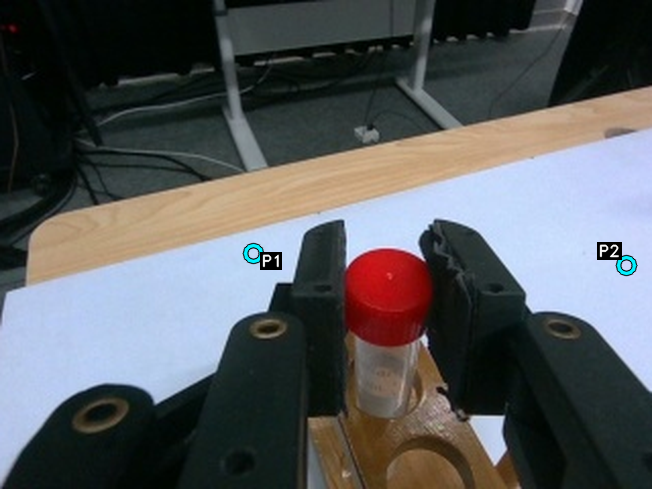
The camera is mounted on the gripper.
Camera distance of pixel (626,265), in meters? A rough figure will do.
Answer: Maybe 0.28 metres.
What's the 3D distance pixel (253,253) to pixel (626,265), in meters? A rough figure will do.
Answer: 0.25 metres or so.
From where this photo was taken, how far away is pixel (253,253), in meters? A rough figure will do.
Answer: The camera is 0.29 metres from pixel (253,253).
